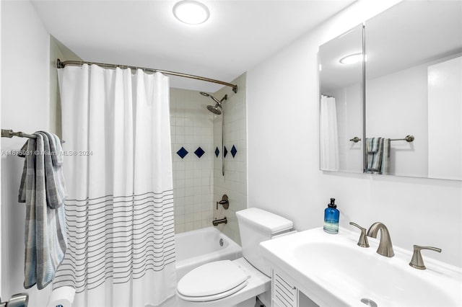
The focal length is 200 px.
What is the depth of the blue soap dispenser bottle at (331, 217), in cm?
117.1
